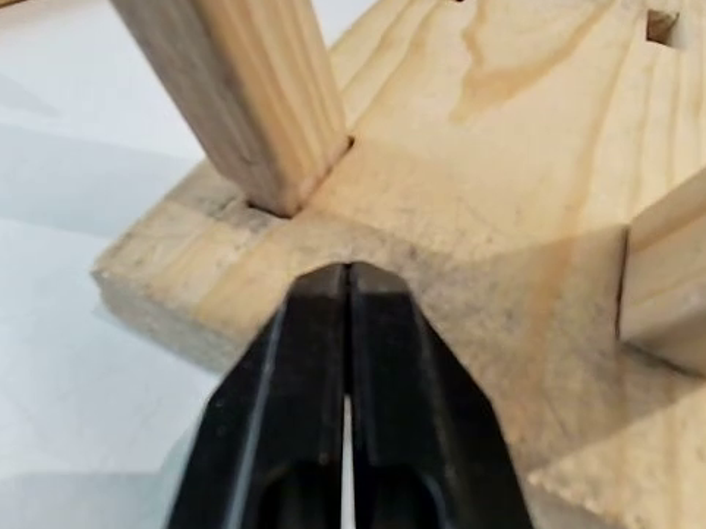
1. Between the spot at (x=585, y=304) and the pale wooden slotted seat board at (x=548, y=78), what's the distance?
About 92 millimeters.
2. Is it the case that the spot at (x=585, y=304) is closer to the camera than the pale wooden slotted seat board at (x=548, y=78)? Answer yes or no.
Yes.
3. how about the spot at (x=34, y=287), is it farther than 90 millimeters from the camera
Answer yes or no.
Yes.
